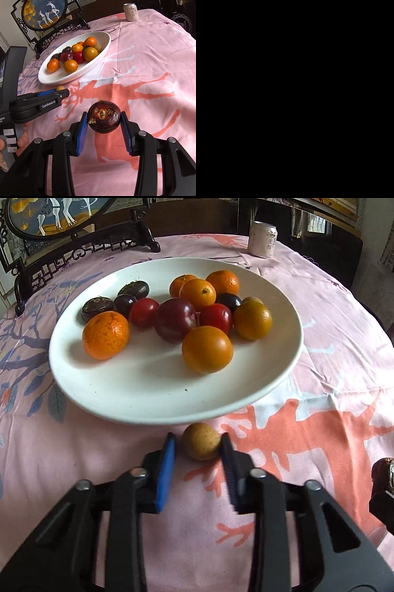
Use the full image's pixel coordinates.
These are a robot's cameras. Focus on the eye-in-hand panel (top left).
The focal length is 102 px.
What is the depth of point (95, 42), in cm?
28.7
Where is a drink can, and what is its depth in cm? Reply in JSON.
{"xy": [131, 12], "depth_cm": 35.8}
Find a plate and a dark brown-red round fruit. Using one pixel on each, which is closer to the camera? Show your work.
Plate: at (56, 81), depth ~ 20.7 cm
Dark brown-red round fruit: at (104, 118), depth ~ 10.8 cm
Compare the depths: 10.8 < 20.7
Closer to the camera: dark brown-red round fruit
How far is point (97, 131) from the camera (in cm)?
11.0
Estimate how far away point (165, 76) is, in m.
0.162
